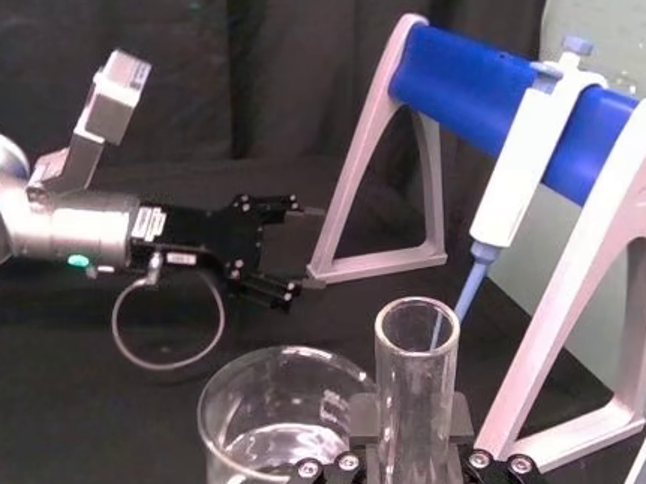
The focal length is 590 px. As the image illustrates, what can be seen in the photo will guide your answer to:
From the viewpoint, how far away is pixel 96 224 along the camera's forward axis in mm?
441

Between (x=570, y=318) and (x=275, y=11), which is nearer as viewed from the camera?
(x=570, y=318)

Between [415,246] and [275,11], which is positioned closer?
[415,246]

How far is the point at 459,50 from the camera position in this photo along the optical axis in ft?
1.52

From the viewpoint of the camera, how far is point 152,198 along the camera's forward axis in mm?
789

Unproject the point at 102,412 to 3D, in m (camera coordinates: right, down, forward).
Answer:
(-0.164, 0.128, 0.459)

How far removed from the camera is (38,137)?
2.722 feet

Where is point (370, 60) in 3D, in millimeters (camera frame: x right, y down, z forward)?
(75, -282, 902)

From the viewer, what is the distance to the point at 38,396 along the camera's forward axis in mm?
468

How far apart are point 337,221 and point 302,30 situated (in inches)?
15.25

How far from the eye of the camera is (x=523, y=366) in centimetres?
37.0

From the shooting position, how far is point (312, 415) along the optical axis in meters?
0.37

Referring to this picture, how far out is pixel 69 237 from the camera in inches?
17.26

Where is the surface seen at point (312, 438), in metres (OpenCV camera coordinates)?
(-0.006, 0.120, 0.367)

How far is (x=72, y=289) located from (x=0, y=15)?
0.39 m

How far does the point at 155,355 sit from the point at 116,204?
0.14 meters

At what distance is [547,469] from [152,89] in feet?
2.25

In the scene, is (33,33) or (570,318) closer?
(570,318)

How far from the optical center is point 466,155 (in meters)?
0.99

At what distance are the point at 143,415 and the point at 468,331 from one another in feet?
1.01

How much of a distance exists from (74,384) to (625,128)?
0.44 metres

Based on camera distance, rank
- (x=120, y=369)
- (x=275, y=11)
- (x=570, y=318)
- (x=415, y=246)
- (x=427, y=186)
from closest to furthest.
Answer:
(x=570, y=318), (x=120, y=369), (x=427, y=186), (x=415, y=246), (x=275, y=11)

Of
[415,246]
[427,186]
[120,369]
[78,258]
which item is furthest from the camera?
[415,246]
